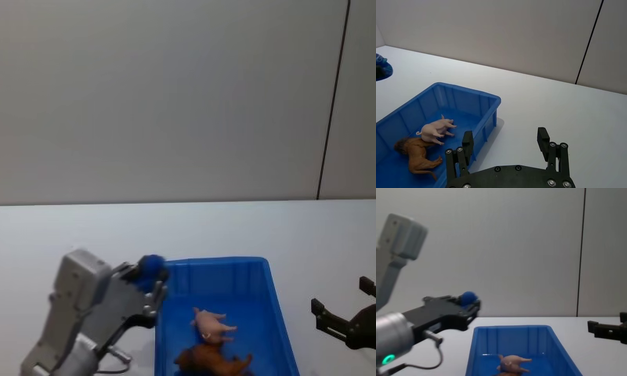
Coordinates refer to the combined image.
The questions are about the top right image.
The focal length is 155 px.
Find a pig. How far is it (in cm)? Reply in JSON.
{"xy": [435, 129], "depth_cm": 28.2}
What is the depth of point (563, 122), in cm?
37.1
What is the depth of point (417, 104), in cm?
33.4
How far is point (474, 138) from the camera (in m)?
0.246
